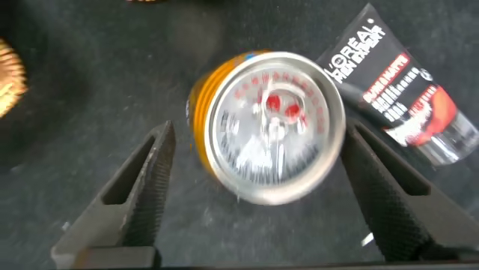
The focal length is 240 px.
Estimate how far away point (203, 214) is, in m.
0.183
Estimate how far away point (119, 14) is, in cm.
14.6
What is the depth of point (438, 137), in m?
0.175
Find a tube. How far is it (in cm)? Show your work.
Position in the image: (386, 85)
Endpoints: (342, 35), (452, 162)
Apparent size = √((452 - 342)² + (162 - 35)²) = 168 px
Real size ≈ 12.6 cm
Depth = focal length × real size / apparent size = 240 × 12.6 / 168 = 18.0 cm
